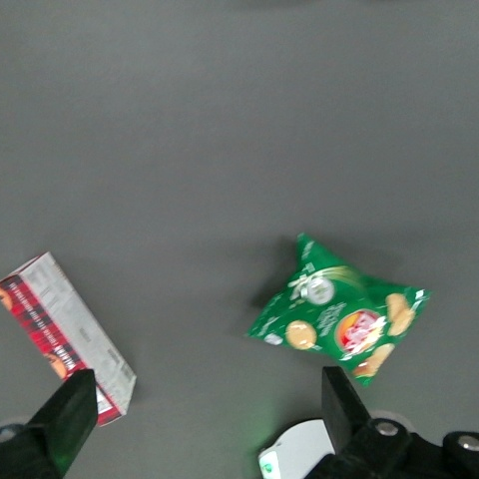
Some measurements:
Input: What is the Euclidean distance from the gripper fingertips to the box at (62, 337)? In inches, please.
Output: About 16.0 in.
